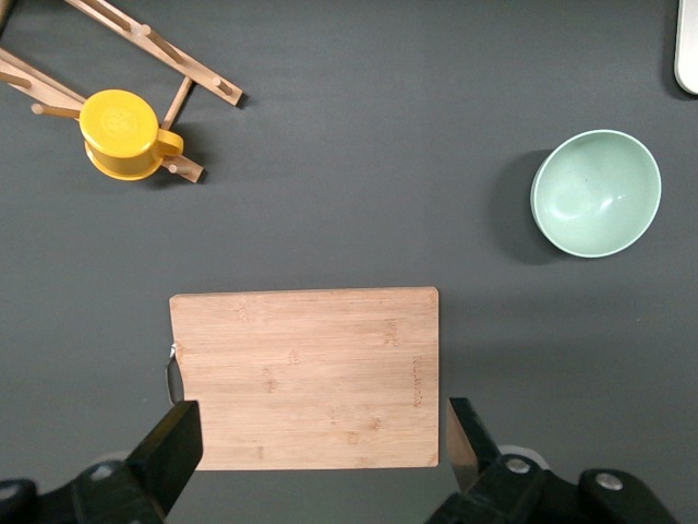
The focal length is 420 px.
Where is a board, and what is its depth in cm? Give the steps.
Position in the image: (303, 379)
Edges: (183, 383), (437, 376)
Apparent size = sqrt((437 - 183)^2 + (383 - 376)^2) = 254 px
Actual size ≈ 32.4 cm
Depth = focal length * actual size / apparent size = 420 * 32.4 / 254 = 53.6 cm
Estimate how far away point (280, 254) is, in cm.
52.2
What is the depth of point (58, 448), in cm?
57.5
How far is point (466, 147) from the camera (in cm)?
49.6
